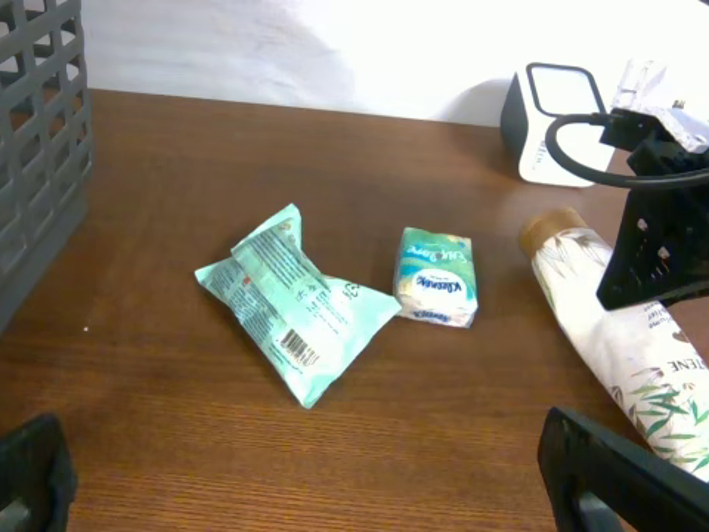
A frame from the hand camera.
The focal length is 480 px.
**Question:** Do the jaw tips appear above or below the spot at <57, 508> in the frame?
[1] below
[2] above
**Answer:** 2

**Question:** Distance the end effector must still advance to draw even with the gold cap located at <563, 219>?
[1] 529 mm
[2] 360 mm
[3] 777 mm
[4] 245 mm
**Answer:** 4

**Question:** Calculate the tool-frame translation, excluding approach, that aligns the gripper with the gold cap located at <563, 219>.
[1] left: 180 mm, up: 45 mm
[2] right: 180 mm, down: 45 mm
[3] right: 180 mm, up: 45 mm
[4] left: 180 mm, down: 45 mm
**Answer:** 2

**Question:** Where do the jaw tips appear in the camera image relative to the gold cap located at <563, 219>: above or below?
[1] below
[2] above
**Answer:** 1

